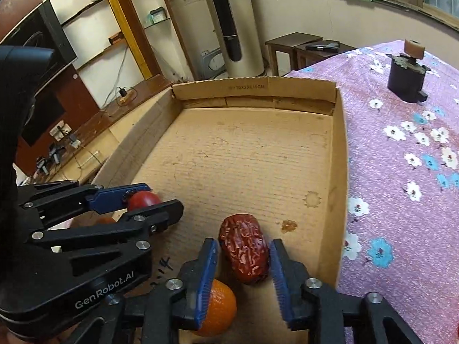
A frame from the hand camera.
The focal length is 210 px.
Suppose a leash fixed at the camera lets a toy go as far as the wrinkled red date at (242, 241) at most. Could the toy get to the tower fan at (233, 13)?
No
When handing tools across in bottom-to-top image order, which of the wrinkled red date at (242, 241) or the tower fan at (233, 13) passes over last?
The tower fan
